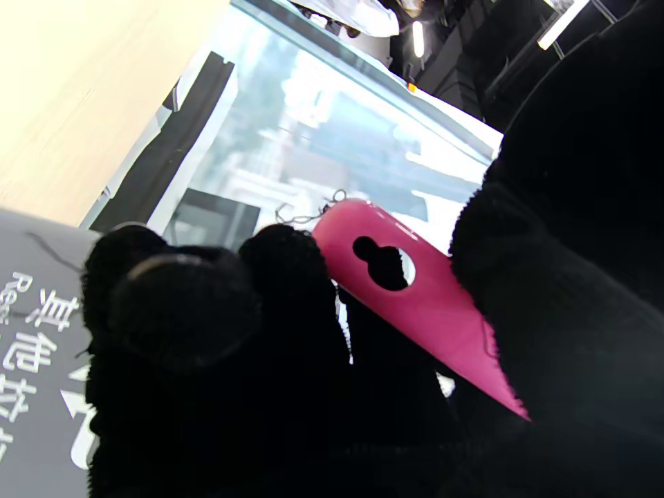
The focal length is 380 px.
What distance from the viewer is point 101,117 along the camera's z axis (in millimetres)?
400

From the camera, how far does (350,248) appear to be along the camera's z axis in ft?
0.325

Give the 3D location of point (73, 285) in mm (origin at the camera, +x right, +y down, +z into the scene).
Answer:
(-154, 22, 238)

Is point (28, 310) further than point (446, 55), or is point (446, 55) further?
point (446, 55)

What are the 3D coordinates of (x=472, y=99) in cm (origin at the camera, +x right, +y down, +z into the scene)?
(151.2, -160.2, 397.1)

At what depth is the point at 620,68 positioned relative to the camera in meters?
0.097

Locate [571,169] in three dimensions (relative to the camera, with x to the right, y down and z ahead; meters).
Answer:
(0.073, -0.024, 0.109)

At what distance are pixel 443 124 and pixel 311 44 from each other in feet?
1.305

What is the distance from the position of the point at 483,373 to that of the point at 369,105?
39.24 inches

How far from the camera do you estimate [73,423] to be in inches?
8.37

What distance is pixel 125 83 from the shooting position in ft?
1.397

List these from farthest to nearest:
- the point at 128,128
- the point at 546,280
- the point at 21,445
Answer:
the point at 128,128, the point at 21,445, the point at 546,280

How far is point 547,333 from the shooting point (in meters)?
0.066

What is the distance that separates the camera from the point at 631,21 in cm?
9.8

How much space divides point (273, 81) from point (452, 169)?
1.644 ft

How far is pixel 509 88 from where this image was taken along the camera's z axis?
382.7 centimetres

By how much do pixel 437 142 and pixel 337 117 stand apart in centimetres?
30.1

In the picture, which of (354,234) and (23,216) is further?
(23,216)

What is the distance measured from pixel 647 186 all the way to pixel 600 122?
0.022 m

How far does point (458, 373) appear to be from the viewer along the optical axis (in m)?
0.099

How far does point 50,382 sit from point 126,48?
0.330m

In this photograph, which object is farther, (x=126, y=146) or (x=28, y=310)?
(x=126, y=146)

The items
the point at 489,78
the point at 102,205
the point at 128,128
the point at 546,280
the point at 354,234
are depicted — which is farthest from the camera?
the point at 489,78
